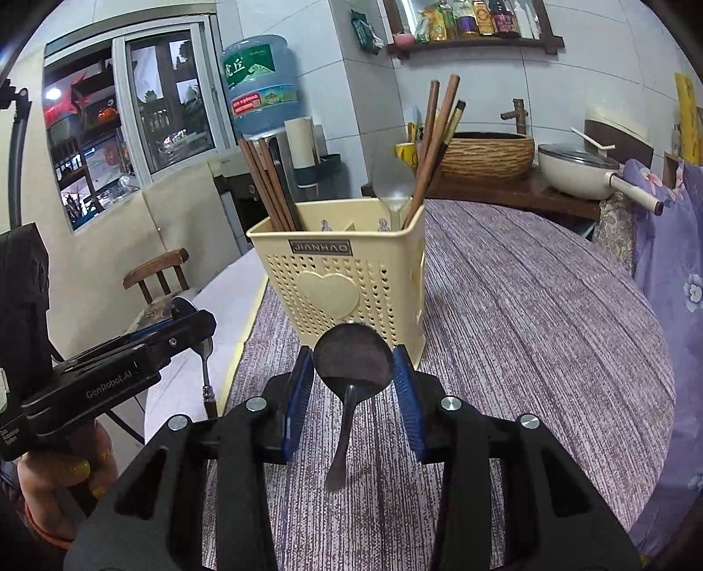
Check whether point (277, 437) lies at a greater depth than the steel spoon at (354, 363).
No.
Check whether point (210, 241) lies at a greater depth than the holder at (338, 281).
Yes.
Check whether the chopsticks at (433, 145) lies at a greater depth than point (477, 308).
No.
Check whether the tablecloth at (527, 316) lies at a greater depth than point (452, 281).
No.
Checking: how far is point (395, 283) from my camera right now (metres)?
Around 0.184 metres.
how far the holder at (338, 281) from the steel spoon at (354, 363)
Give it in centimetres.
Around 10.0 centimetres.
